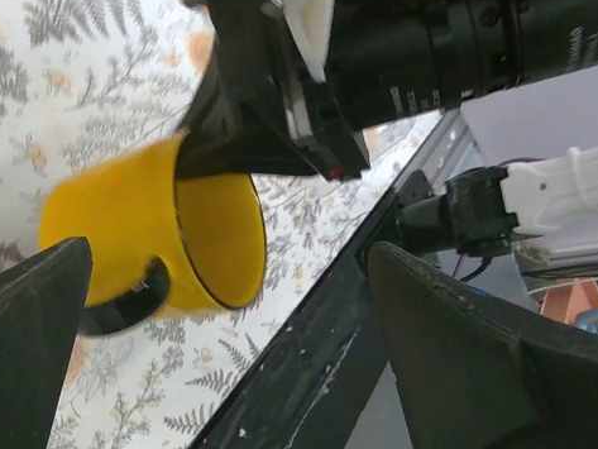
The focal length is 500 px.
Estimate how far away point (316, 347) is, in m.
0.456
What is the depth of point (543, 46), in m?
0.154
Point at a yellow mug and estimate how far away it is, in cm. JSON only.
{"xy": [176, 243], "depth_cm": 19.3}
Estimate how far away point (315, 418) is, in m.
0.430
